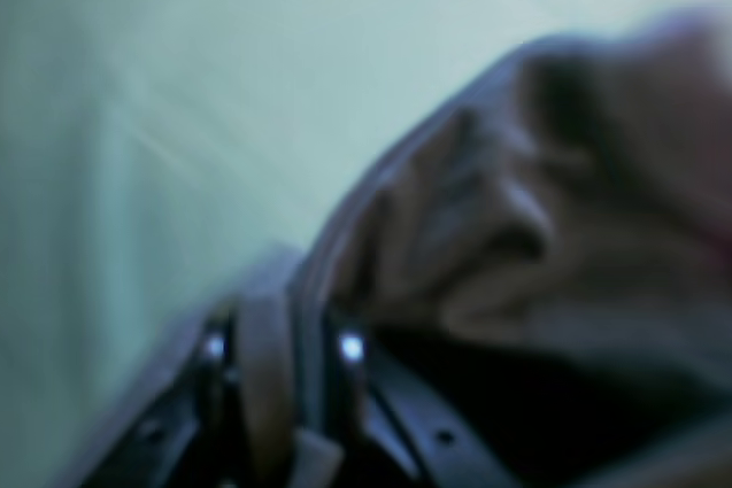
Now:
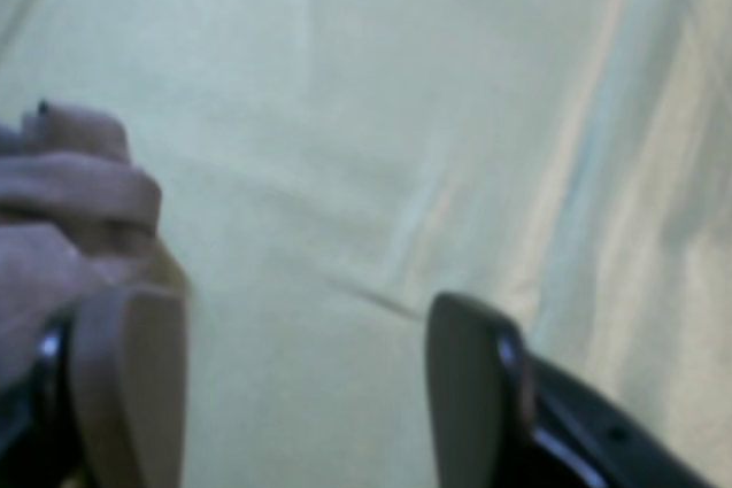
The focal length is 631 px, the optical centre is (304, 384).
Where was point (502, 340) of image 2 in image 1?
on the gripper
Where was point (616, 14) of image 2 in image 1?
out of view
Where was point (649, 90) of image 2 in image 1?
out of view
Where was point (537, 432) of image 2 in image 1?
on the gripper
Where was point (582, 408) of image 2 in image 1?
on the gripper
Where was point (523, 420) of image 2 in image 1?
on the gripper
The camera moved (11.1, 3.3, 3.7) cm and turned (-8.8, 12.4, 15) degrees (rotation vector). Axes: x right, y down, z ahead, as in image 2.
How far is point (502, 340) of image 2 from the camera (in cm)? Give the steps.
Match in image 1: it moves with the camera, so can't triangulate
Depth by eye ≈ 8.4 cm
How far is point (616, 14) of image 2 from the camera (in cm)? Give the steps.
Match in image 1: out of view, so can't triangulate
Depth by eye ≈ 28.8 cm
